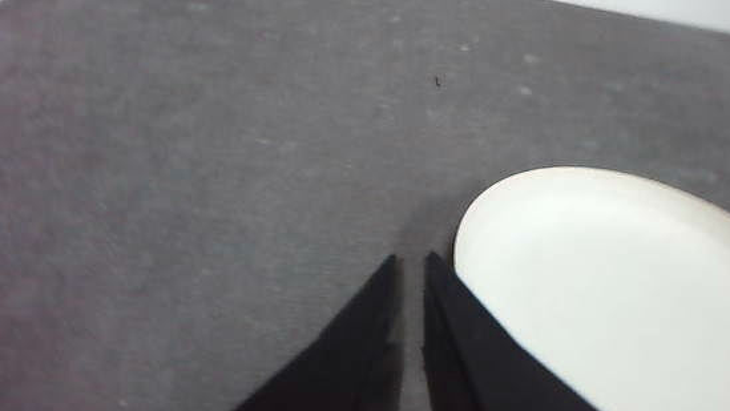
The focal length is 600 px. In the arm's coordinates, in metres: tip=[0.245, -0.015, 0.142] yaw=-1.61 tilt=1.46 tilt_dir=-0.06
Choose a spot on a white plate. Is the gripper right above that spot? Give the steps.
White plate: pixel (657, 302)
Going straight down, the gripper lands: below the picture
Error right in the picture ≈ 0.152 m
Error up in the picture ≈ 0.143 m
Picture right, in the arm's axes = (cos(yaw), sin(yaw)) = (cos(-1.61), sin(-1.61)) = (-0.039, -0.999)
Picture up, in the arm's axes = (-sin(yaw), cos(yaw)) = (0.999, -0.039)
Move = error right * picture right + error up * picture up = 0.152 * (-0.039, -0.999) + 0.143 * (0.999, -0.039) = (0.137, -0.157) m
Goal = tip + move = (0.245, -0.015) + (0.137, -0.157) = (0.382, -0.172) m
Length of the move = sqrt(0.137^2 + (-0.157)^2) = 0.208 m
Lined up (within 0.02 m)? 0.208 >= 0.02, so no
